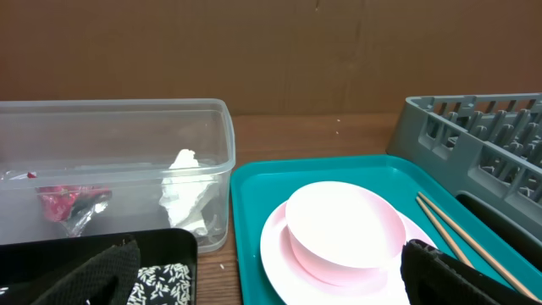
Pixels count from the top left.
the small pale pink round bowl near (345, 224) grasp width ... 11.5 cm.
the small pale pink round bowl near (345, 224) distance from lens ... 32.2 cm.
